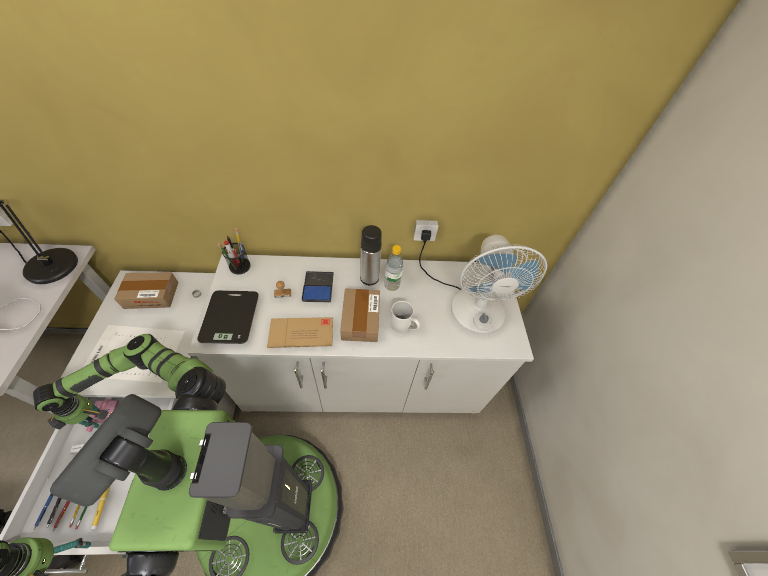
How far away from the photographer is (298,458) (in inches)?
57.70

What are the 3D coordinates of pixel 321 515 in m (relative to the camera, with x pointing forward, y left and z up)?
(1.354, 0.239, -0.871)

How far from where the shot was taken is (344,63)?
2.970 feet

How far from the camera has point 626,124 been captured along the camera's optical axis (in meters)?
1.044

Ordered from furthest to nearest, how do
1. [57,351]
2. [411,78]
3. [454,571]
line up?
[57,351]
[454,571]
[411,78]

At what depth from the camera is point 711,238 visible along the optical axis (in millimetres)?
861

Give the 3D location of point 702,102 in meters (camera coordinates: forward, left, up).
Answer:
(0.894, -0.805, 0.469)

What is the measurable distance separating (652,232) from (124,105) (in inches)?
61.06

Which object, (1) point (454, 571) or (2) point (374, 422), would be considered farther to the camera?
(2) point (374, 422)

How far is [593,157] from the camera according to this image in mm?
1132

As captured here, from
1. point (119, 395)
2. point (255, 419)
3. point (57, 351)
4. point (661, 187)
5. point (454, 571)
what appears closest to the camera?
point (661, 187)

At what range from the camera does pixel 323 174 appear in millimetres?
1172

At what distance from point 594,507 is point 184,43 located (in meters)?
1.896

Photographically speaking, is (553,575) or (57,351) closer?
(553,575)

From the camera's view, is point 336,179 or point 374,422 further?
point 374,422

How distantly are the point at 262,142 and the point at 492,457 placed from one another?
1697 mm

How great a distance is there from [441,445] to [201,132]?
165.2 centimetres

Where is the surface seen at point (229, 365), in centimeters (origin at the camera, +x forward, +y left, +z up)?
(129.9, 56.8, -28.5)

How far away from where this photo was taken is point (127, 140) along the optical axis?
42.03 inches

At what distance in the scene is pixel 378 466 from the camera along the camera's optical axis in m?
1.682

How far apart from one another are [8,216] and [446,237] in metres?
1.523

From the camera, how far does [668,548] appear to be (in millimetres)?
956

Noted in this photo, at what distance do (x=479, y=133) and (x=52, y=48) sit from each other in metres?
1.127
